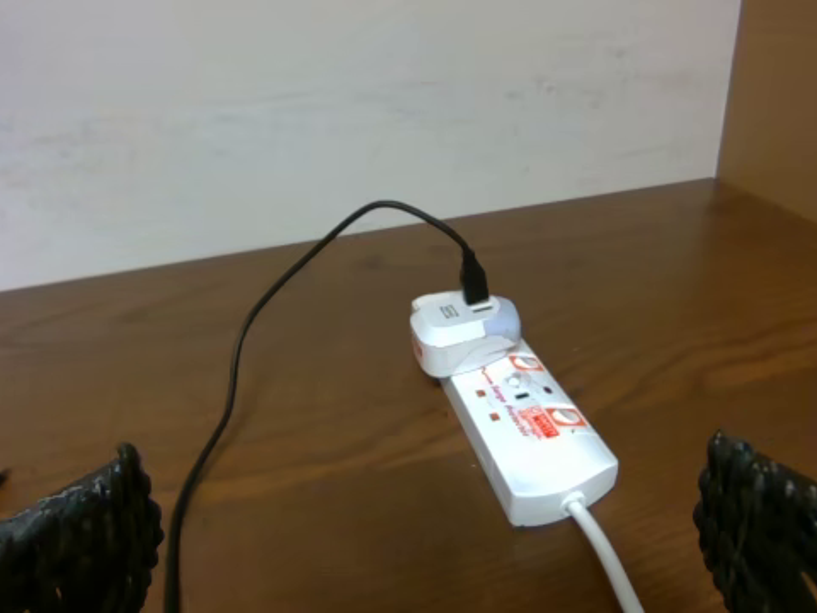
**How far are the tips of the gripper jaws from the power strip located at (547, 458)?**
about 20.8 cm

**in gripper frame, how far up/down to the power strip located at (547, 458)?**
12.1 cm down

